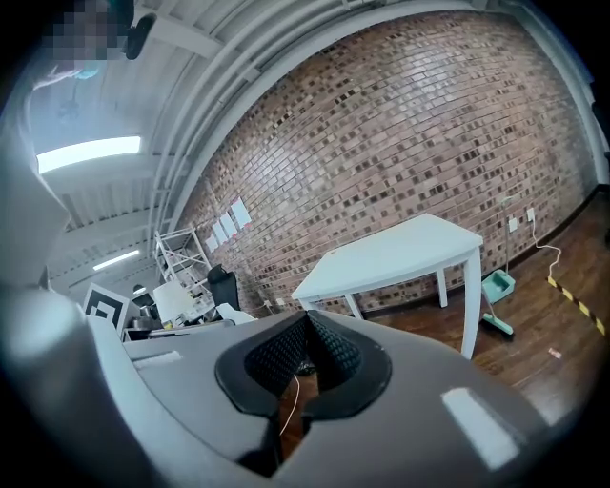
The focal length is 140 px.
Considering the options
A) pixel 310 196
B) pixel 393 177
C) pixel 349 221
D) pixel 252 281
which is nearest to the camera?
pixel 393 177

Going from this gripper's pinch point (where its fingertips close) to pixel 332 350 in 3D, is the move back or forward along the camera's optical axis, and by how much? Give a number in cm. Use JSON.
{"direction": "back", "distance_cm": 3.6}

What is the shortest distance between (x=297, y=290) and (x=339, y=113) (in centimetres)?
122.5

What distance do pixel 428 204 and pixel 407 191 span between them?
0.560 feet

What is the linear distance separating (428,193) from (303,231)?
3.222 ft

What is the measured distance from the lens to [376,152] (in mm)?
830

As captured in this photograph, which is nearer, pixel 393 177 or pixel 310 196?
pixel 393 177

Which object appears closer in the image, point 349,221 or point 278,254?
point 349,221

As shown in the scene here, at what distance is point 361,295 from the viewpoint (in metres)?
1.169

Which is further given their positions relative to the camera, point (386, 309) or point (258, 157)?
point (258, 157)

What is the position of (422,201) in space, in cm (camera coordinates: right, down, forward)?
(76.9, -26.2, 78.9)

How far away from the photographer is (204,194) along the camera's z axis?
68.65 inches

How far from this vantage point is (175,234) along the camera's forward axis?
1.975 meters

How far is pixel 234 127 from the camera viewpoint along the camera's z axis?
124.1 cm

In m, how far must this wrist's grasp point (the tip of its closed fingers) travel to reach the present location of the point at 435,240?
0.608

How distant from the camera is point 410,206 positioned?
0.835 metres

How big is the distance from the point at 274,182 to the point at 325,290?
40.49 inches

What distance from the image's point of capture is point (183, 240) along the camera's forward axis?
2.278 m

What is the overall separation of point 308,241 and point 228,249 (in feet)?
3.924

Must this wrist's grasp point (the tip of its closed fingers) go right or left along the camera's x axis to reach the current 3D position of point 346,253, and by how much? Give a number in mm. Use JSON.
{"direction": "right", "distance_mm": 261}

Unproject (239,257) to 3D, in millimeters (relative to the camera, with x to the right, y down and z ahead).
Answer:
(-852, 214, 1715)

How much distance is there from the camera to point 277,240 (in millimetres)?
1377

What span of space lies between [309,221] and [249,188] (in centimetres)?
73.5

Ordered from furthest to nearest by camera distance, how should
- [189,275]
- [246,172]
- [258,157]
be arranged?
[189,275]
[246,172]
[258,157]

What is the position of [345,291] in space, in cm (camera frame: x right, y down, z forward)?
(15.8, 20.7, 56.4)

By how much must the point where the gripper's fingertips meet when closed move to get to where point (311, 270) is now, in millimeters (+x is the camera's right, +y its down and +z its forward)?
(45, 218, 1201)

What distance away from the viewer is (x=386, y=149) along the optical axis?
0.796m
